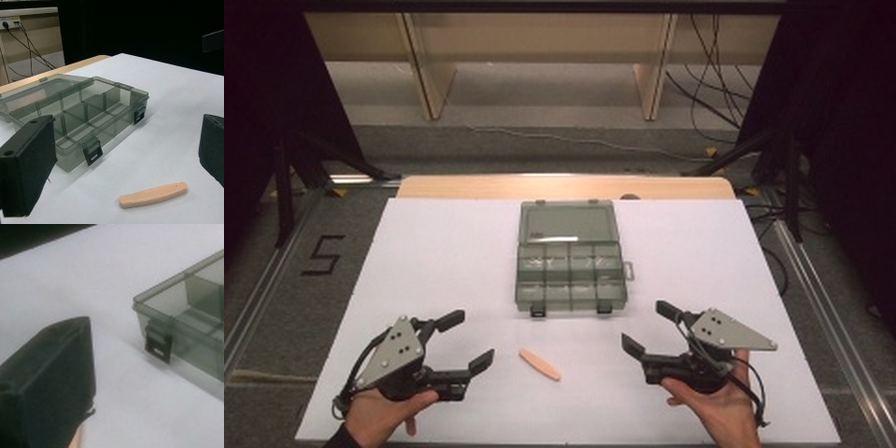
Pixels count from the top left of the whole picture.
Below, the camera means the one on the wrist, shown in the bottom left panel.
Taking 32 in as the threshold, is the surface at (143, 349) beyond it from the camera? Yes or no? No.
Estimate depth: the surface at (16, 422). 0.069 m.
